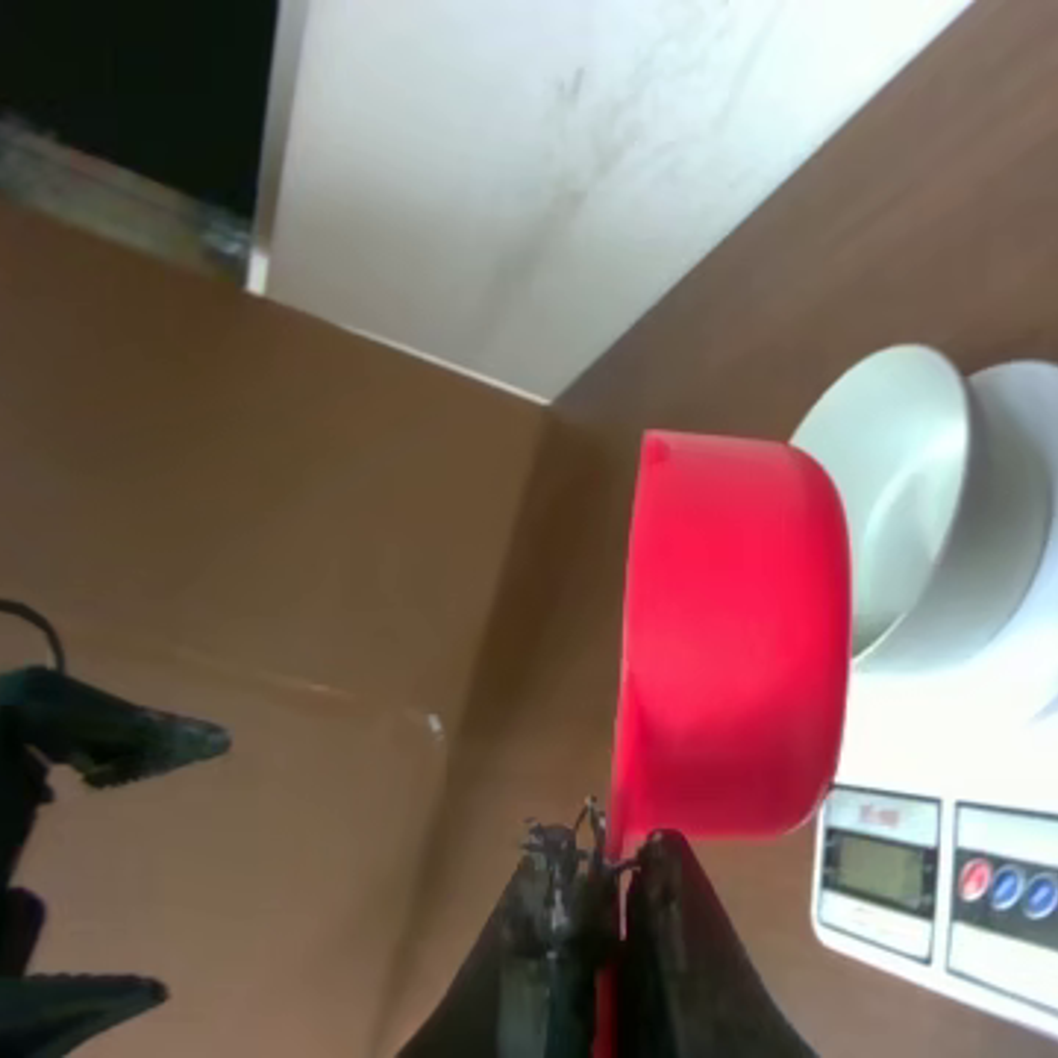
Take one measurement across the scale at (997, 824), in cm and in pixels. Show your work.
Physical span ≈ 21.7 cm
Edge pixels: (963, 1000), (1007, 366)
Span in pixels = √((1007 − 963)² + (1000 − 366)²) = 636 px
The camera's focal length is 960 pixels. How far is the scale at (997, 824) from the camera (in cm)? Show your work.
Distance from the camera = focal length × physical span / span in pixels = 960 × 21.7 / 636 = 32.8 cm
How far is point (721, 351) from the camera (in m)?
0.72
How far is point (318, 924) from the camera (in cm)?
97.7
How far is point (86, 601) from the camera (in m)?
0.96
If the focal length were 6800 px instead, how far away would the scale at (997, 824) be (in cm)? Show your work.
Distance from the camera = focal length × physical span / span in pixels = 6800 × 21.7 / 636 = 232.0 cm
